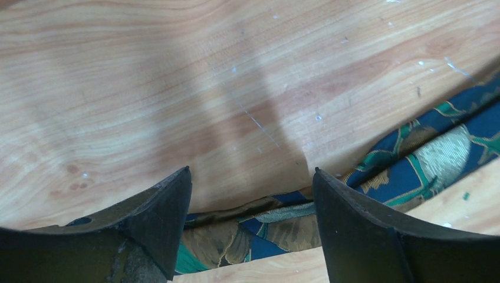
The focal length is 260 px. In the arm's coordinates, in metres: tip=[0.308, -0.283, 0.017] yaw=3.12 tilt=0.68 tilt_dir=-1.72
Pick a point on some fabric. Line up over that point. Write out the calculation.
Fabric: pixel (441, 145)
Where the gripper would land: (250, 169)
Gap right in the picture ≈ 0.115 m
Gap up in the picture ≈ 0.016 m
Picture right, in the arm's axes = (cos(yaw), sin(yaw)) = (cos(3.12), sin(3.12)) = (-1.000, 0.022)
Picture up, in the arm's axes = (-sin(yaw), cos(yaw)) = (-0.022, -1.000)
Move = gap right × picture right + gap up × picture up = 0.115 × (-1.000, 0.022) + 0.016 × (-0.022, -1.000) = (-0.115, -0.013) m
New position = tip + move = (0.308, -0.283) + (-0.115, -0.013) = (0.193, -0.296) m
Distance to move = √((-0.115)² + (-0.013)²) = 0.116 m
Lined up before moving (within 0.02 m)? 0.116 ≥ 0.02, so no
